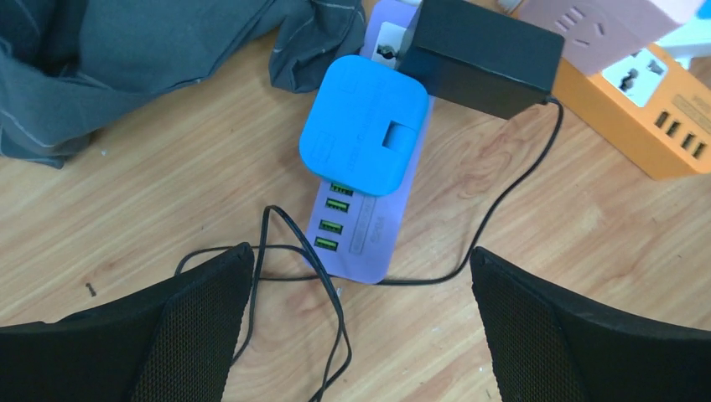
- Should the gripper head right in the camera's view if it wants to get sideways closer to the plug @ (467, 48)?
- yes
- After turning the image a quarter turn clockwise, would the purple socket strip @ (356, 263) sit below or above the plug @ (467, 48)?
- above
